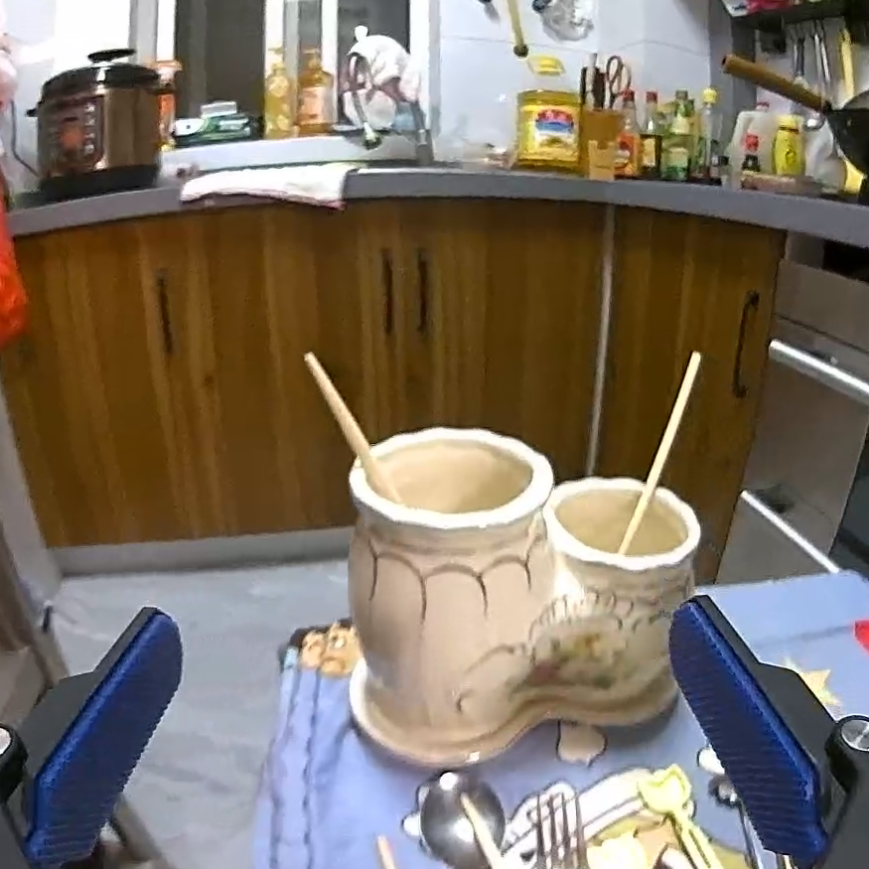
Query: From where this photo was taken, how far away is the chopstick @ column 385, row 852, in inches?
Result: ~9.1 in
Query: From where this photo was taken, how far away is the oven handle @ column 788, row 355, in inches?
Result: ~24.9 in
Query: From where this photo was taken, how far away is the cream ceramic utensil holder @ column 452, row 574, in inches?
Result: ~9.1 in
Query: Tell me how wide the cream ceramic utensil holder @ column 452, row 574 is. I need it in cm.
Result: ~8.3 cm
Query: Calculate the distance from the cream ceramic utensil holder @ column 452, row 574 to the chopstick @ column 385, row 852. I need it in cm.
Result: ~13.8 cm
